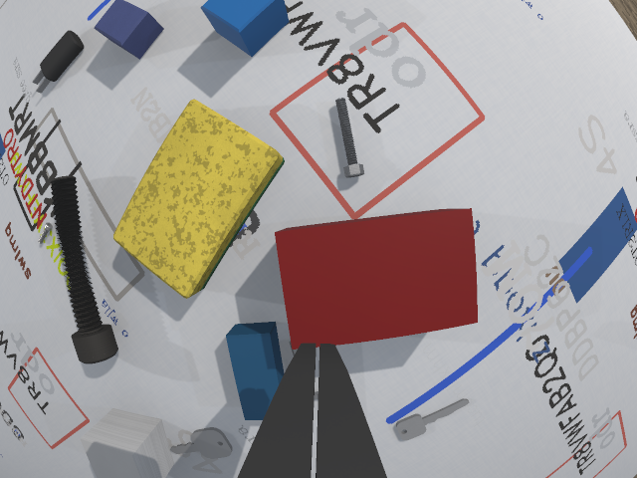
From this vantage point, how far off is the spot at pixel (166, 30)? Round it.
7 inches.
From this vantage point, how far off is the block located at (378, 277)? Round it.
6 inches.
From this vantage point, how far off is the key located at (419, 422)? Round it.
7 inches.
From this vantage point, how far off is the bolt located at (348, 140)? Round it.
7 inches.
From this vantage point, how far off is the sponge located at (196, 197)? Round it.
6 inches.
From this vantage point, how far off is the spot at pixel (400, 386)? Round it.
7 inches.
